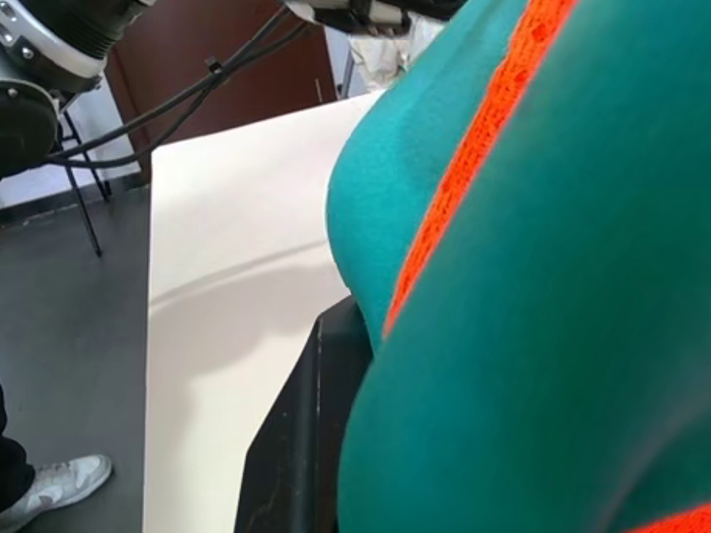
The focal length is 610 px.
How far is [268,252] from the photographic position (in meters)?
0.480

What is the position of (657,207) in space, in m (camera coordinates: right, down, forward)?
(0.021, -0.004, 0.043)

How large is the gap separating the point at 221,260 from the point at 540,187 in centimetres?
45.4

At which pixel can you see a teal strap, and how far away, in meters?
(583, 294), 0.045 meters

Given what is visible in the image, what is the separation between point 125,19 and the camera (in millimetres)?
316

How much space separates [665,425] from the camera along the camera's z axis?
0.167ft

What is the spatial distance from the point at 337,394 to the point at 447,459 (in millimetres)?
21

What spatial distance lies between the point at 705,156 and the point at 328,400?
0.145 feet

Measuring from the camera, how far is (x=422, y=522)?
52 mm

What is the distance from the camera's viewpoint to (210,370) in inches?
14.96

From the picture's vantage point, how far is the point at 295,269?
0.451m

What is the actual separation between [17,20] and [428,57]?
0.942 ft

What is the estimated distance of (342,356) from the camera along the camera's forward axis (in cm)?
7.4

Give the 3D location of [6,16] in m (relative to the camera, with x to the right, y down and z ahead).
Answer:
(-0.172, -0.124, 0.293)

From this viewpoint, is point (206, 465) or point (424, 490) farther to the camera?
point (206, 465)

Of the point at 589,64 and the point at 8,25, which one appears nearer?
the point at 589,64

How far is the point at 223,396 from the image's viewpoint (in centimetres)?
35.9

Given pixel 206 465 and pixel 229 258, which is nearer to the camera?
pixel 206 465
